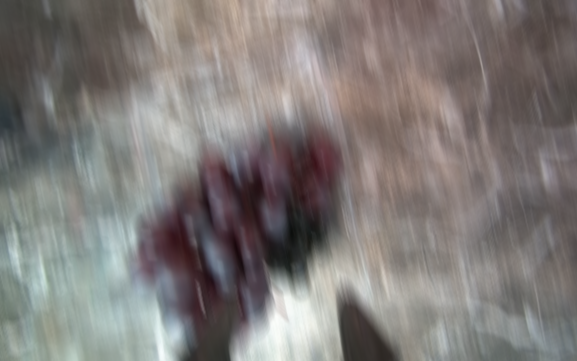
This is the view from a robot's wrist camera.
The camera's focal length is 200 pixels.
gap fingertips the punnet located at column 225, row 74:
19.1 centimeters
